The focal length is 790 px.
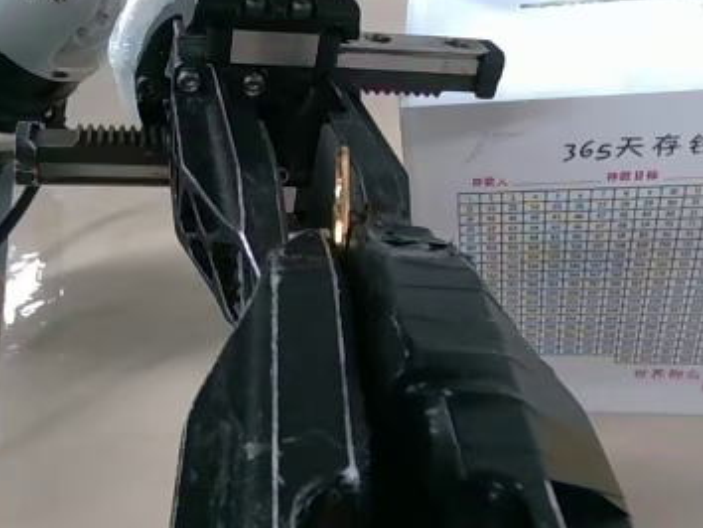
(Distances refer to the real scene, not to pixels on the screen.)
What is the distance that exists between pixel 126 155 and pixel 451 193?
116mm

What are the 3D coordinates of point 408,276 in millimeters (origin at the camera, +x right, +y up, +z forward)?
(5, -1, 77)

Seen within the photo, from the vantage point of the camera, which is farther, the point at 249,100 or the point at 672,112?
the point at 672,112

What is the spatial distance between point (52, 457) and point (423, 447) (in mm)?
295

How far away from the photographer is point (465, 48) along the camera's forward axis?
0.686ft

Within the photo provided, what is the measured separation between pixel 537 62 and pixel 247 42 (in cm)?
12.0

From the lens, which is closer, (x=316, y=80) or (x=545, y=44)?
(x=316, y=80)

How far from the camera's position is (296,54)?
0.513 ft

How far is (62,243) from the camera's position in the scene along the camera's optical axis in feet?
1.37

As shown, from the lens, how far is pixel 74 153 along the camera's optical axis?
168 mm

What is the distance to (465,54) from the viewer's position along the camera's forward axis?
0.21 meters

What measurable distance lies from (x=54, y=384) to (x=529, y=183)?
0.739 ft

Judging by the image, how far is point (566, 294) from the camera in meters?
0.28

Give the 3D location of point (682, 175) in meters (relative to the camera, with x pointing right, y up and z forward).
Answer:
(0.098, 0.027, 0.246)

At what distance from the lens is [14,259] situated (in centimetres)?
42.0

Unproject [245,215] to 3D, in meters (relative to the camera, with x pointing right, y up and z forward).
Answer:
(-0.016, 0.007, 0.119)

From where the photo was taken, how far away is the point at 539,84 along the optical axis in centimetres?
23.4

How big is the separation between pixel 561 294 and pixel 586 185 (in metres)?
0.05

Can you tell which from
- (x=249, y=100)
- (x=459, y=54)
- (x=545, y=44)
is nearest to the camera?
(x=249, y=100)

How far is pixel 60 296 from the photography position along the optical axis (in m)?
0.39

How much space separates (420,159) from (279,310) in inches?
7.10

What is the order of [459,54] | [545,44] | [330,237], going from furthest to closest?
[545,44]
[459,54]
[330,237]

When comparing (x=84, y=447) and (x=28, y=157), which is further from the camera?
(x=84, y=447)
